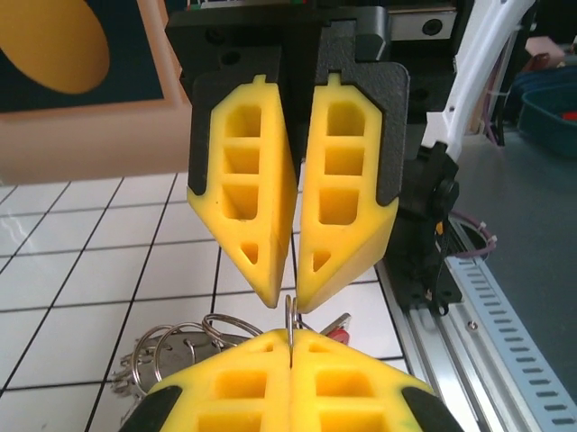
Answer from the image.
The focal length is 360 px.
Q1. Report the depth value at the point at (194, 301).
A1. Approx. 0.421 meters.

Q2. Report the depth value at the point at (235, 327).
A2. Approx. 0.389 meters.

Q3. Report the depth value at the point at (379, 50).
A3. Approx. 0.100 meters.

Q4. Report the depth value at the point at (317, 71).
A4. Approx. 0.101 meters.

